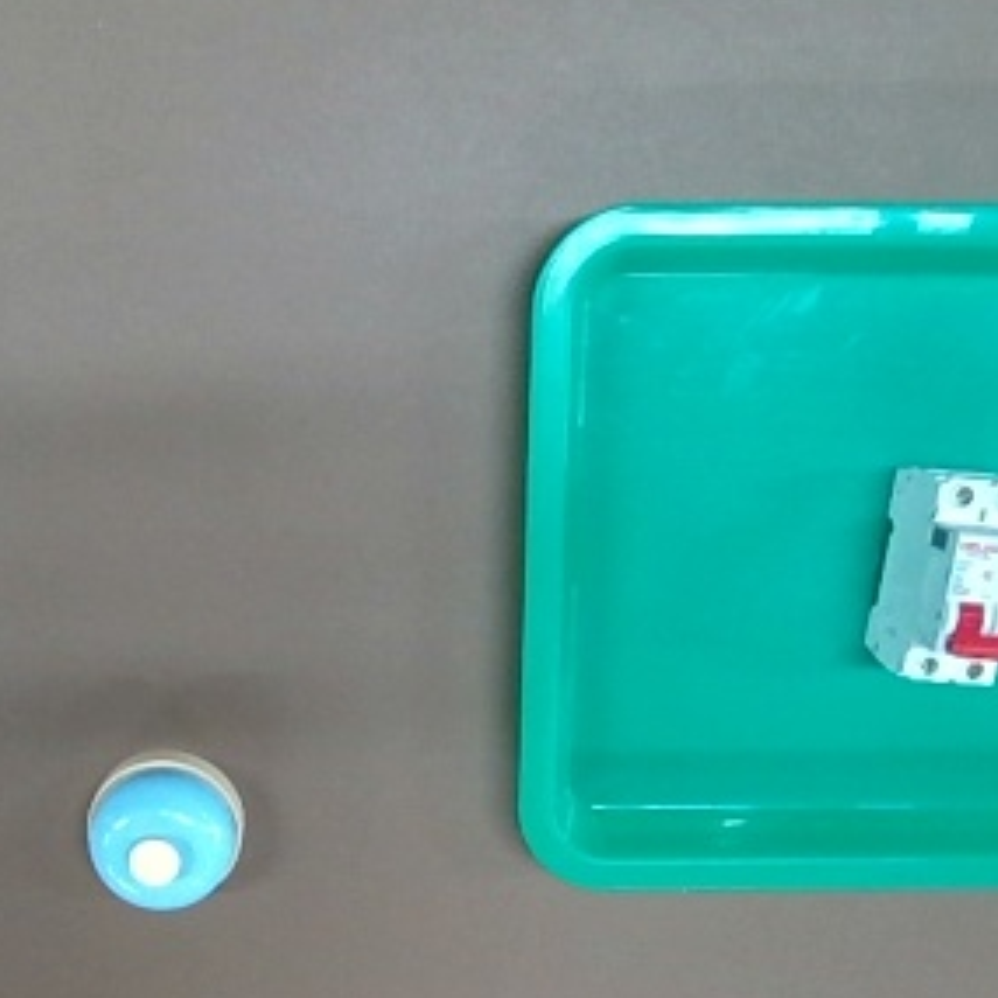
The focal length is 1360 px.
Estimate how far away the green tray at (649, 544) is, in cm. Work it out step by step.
Physical size ≈ 26.6 cm
Edge pixels: (983, 204), (983, 887)
Size in pixels = 887 − 204 = 683 px
Distance = focal length × physical size / size in pixels = 1360 × 26.6 / 683 = 53.0 cm
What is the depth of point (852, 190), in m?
0.50
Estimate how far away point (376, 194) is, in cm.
50.1
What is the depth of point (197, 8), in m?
0.48
